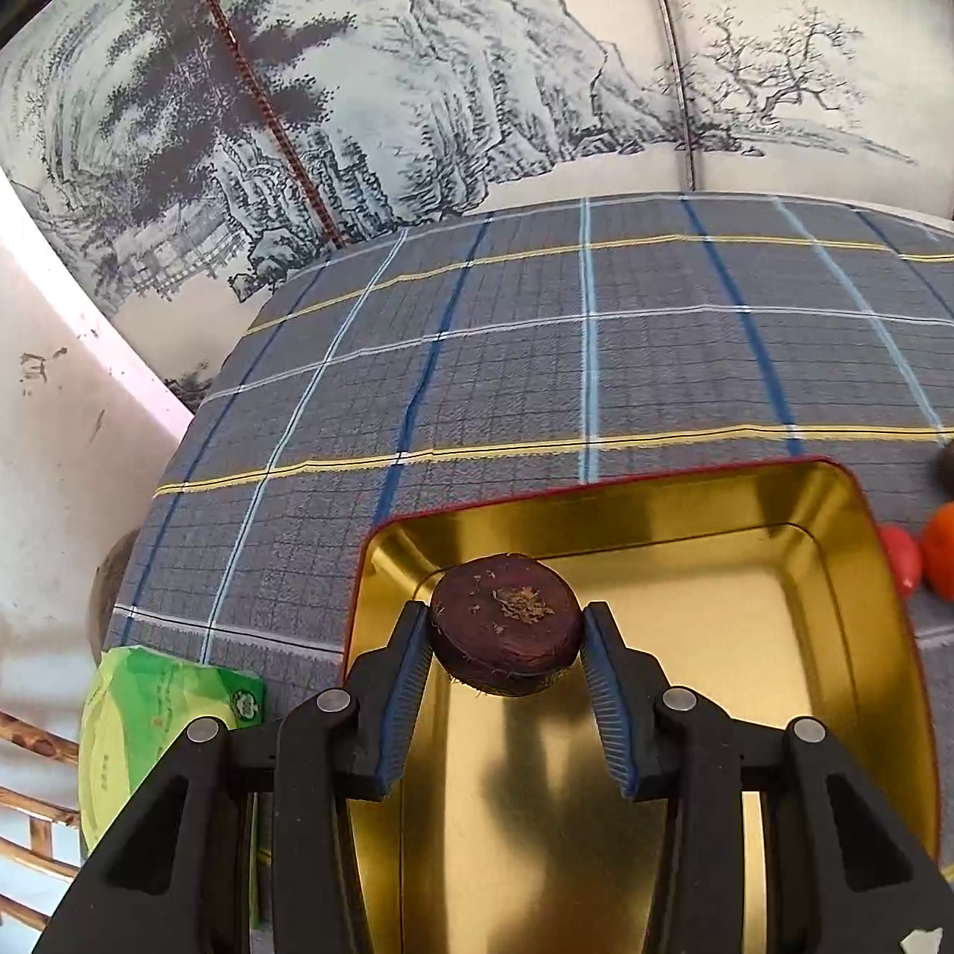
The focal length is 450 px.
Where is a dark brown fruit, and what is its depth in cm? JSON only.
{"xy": [508, 621], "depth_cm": 10.5}
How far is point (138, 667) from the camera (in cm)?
13.8
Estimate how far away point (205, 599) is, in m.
0.224
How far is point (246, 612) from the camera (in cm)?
21.1
